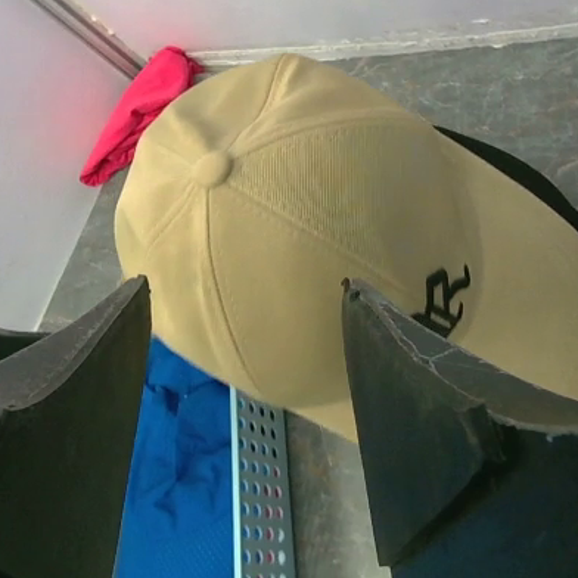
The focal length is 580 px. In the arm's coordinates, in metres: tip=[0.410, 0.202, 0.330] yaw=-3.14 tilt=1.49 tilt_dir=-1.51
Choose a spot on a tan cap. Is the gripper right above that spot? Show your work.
Tan cap: at (283, 182)
Spot straight below the gripper: (531, 480)
Error right in the image ≈ -0.014 m
Error up in the image ≈ 0.073 m
Image right, in the arm's axes = (cos(yaw), sin(yaw)) = (cos(-3.14), sin(-3.14)) = (-1.000, -0.002)
Image up, in the arm's axes = (-sin(yaw), cos(yaw)) = (0.002, -1.000)
Move = error right × image right + error up × image up = -0.014 × (-1.000, -0.002) + 0.073 × (0.002, -1.000) = (0.014, -0.073) m
New position = tip + move = (0.410, 0.202) + (0.014, -0.073) = (0.424, 0.129) m
Distance to move = √(0.014² + (-0.073)²) = 0.074 m
Lined up (within 0.02 m)? 0.074 ≥ 0.02, so no
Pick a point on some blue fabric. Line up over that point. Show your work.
Blue fabric: at (179, 502)
Spot straight below the gripper: (531, 480)
Error right in the image ≈ -0.251 m
Error up in the image ≈ 0.002 m
Image right, in the arm's axes = (cos(yaw), sin(yaw)) = (cos(-3.14), sin(-3.14)) = (-1.000, -0.002)
Image up, in the arm's axes = (-sin(yaw), cos(yaw)) = (0.002, -1.000)
Move = error right × image right + error up × image up = -0.251 × (-1.000, -0.002) + 0.002 × (0.002, -1.000) = (0.251, -0.001) m
New position = tip + move = (0.410, 0.202) + (0.251, -0.001) = (0.661, 0.201) m
Distance to move = √(0.251² + (-0.001)²) = 0.251 m
Lined up before moving (within 0.02 m)? 0.251 ≥ 0.02, so no
